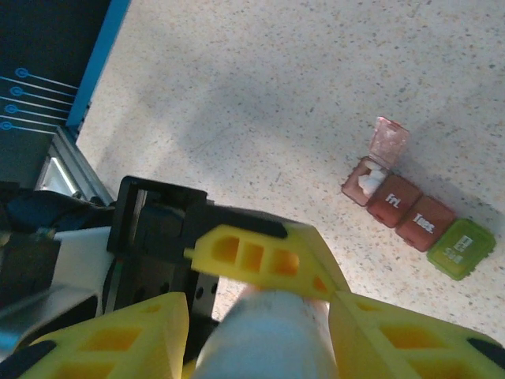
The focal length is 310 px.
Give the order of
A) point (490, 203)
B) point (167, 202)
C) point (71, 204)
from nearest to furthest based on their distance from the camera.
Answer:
1. point (167, 202)
2. point (71, 204)
3. point (490, 203)

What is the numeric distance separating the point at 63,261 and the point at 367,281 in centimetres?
24.9

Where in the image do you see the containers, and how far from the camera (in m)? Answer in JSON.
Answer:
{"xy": [410, 217], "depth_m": 0.242}

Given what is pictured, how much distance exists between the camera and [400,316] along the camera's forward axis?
0.07 meters

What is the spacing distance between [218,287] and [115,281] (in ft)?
0.86

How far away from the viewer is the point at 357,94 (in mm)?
290

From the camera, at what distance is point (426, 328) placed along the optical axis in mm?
68

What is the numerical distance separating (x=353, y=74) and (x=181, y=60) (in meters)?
0.25

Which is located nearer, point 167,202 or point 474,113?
point 167,202

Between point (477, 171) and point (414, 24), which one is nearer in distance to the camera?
point (477, 171)

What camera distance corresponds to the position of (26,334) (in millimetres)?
71

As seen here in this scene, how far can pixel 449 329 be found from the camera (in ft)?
0.22

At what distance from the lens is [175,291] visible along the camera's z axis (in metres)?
0.15

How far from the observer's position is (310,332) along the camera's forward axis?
87 millimetres

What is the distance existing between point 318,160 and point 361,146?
0.04 meters

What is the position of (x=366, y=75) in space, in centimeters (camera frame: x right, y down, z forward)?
(10.5, -10.9, 28.6)

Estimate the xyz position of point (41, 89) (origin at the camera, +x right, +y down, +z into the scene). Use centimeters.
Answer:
(-39.8, -19.4, 57.6)

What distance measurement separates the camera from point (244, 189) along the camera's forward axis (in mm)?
362

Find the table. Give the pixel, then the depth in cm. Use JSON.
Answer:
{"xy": [260, 95], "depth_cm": 35.3}
